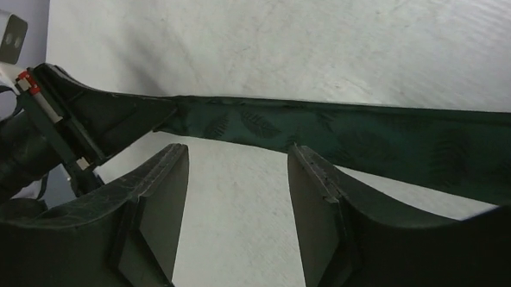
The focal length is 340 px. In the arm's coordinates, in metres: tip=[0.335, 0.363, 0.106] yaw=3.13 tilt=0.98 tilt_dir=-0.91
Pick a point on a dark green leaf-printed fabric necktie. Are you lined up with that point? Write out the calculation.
Dark green leaf-printed fabric necktie: pixel (459, 152)
Going straight down, the gripper lands at: (334, 115)
Gap right in the picture ≈ 0.071 m
Gap up in the picture ≈ -0.009 m
Picture right, in the arm's axes = (cos(yaw), sin(yaw)) = (cos(3.13), sin(3.13)) = (-1.000, 0.012)
Picture up, in the arm's axes = (-sin(yaw), cos(yaw)) = (-0.012, -1.000)
Move = gap right × picture right + gap up × picture up = 0.071 × (-1.000, 0.012) + (-0.009) × (-0.012, -1.000) = (-0.071, 0.010) m
Goal = tip + move = (0.335, 0.363) + (-0.071, 0.010) = (0.264, 0.373) m
Distance to move = √((-0.071)² + 0.010²) = 0.072 m
Lined up (within 0.02 m)? 0.072 ≥ 0.02, so no
